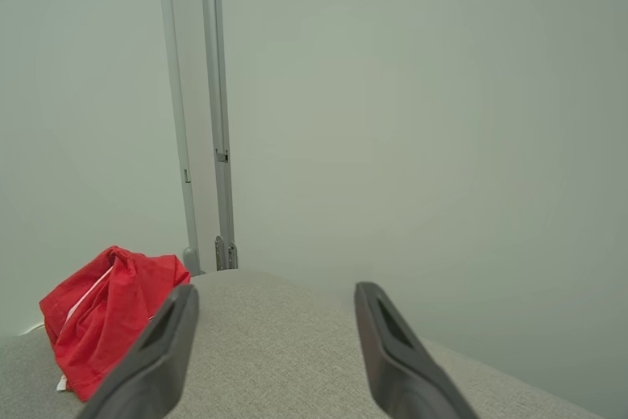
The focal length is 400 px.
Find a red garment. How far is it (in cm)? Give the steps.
Location: (98, 314)
Endpoints: (56, 359), (145, 256)
Size in the image = √((145 - 56)² + (359 - 256)²) = 136 px
True size ≈ 12.8 cm
Distance from the camera = focal length · true size / size in the image = 400 · 12.8 / 136 = 37.6 cm
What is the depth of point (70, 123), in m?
0.74
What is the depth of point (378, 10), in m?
0.62
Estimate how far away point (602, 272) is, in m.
0.51
